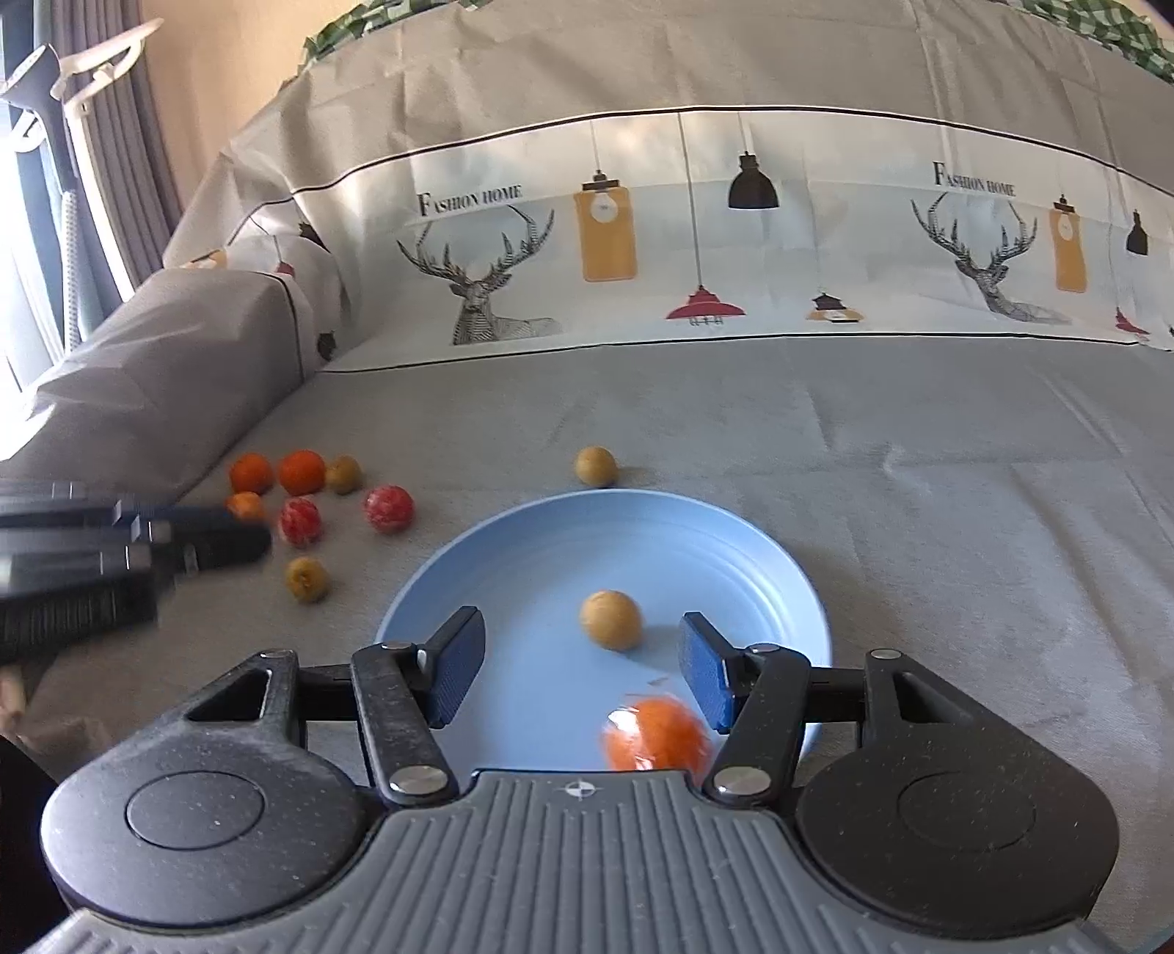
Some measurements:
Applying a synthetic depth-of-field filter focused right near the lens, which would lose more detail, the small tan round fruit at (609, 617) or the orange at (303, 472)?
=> The orange
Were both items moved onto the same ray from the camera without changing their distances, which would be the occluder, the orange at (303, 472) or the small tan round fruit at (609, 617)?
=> The small tan round fruit
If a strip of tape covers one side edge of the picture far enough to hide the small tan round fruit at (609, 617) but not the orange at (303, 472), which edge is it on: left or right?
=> Right
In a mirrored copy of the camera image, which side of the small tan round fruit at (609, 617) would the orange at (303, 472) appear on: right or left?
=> Right
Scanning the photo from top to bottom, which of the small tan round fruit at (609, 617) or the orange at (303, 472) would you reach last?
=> The small tan round fruit
